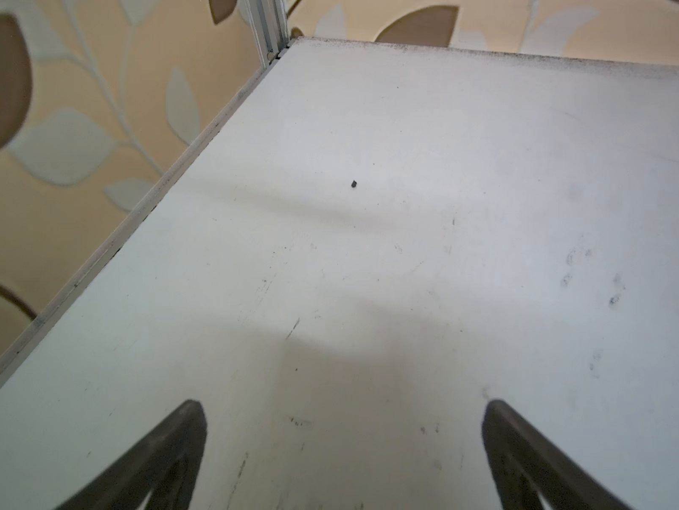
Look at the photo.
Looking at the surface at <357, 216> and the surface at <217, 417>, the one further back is the surface at <357, 216>.
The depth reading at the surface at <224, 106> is 37.1cm.
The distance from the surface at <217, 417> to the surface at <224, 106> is 35.3cm.
